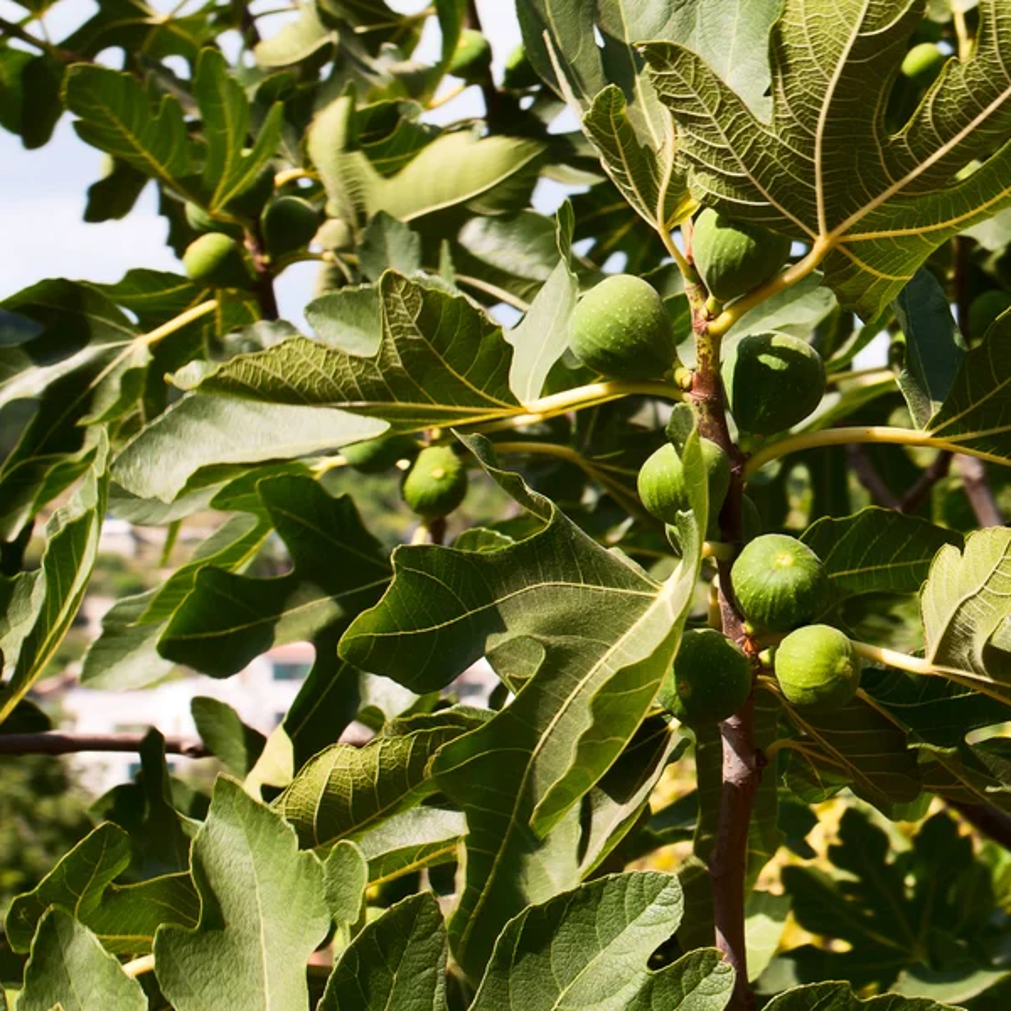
Test: the unripe fig located at (624, 331) width greater than 2.1 cm? Answer yes or no.
Yes.
